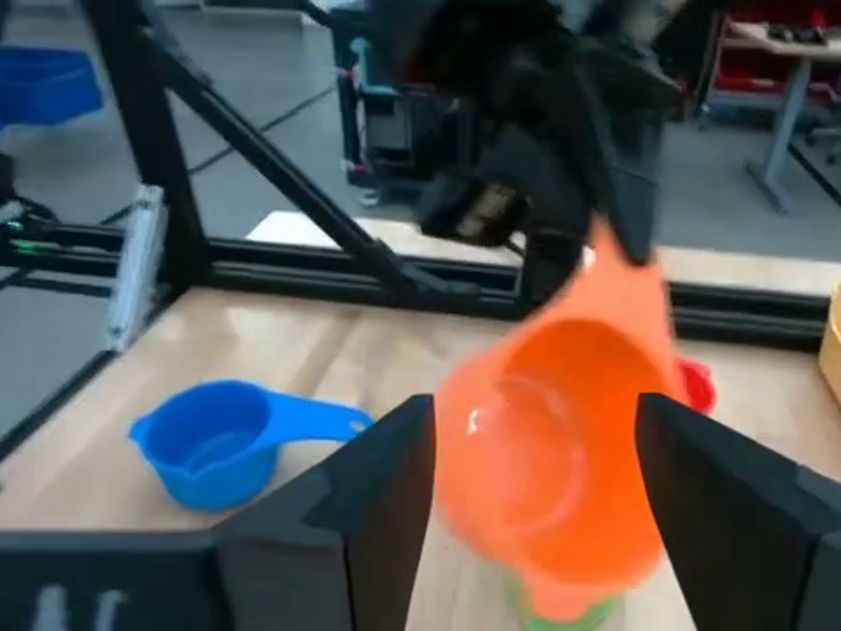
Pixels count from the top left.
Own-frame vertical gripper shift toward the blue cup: Down
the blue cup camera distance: 38 cm
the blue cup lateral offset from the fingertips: Left: 19 cm
